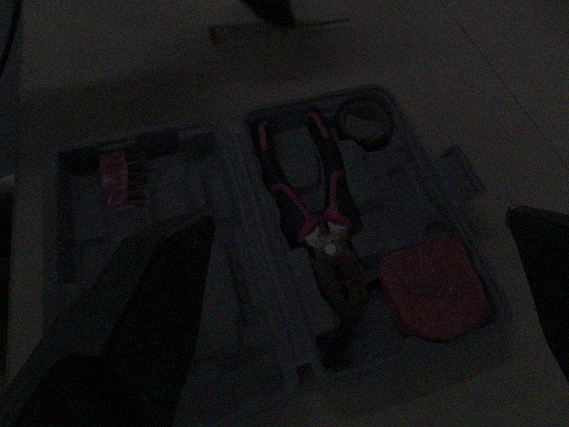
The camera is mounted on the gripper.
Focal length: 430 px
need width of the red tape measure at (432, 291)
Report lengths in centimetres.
5.7 cm
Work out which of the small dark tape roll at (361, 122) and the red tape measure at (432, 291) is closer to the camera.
the red tape measure
